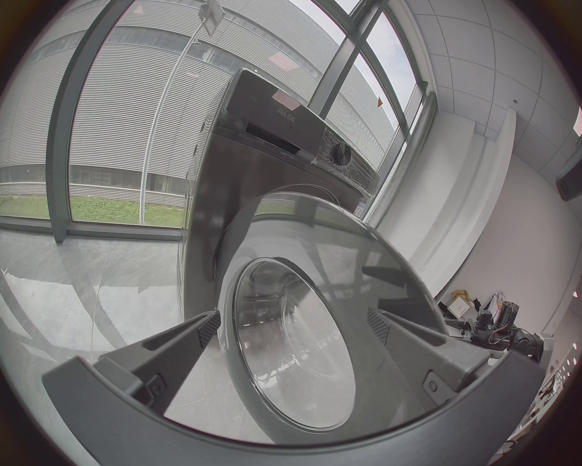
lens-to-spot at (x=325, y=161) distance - 35 centimeters
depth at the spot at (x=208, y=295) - 40 centimeters
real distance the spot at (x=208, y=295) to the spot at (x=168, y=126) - 88 centimeters
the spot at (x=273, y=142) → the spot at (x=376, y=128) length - 184 centimeters
